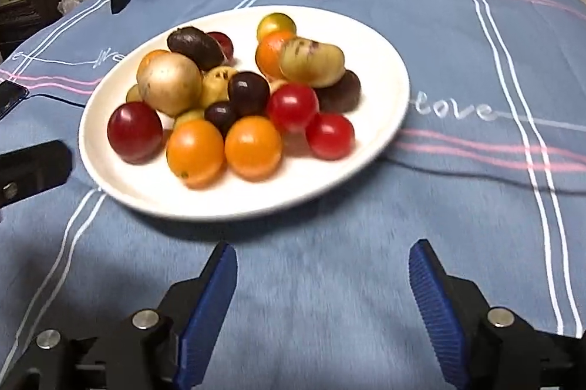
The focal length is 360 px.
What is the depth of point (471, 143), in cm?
24.5
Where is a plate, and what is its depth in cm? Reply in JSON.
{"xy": [377, 56], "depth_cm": 28.9}
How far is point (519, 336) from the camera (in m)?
0.07
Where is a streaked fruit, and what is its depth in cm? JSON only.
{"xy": [313, 63], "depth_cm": 22.6}
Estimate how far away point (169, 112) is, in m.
0.23
